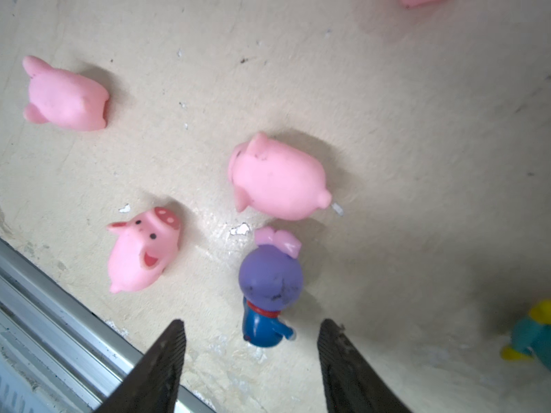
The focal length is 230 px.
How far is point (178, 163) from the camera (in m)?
0.136
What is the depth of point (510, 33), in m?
0.088
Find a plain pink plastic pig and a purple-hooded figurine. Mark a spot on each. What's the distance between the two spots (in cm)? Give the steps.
Plain pink plastic pig: pixel (144, 250), depth ≈ 11.9 cm
Purple-hooded figurine: pixel (271, 278), depth ≈ 10.0 cm
Difference in the image plane ≈ 6.3 cm
Depth difference = 11.9 - 10.0 = 1.9 cm
Distance = sqrt(difference in the image plane^2 + depth difference^2) = sqrt(6.3^2 + 1.9^2) = 6.6 cm
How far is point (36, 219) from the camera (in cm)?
18.0
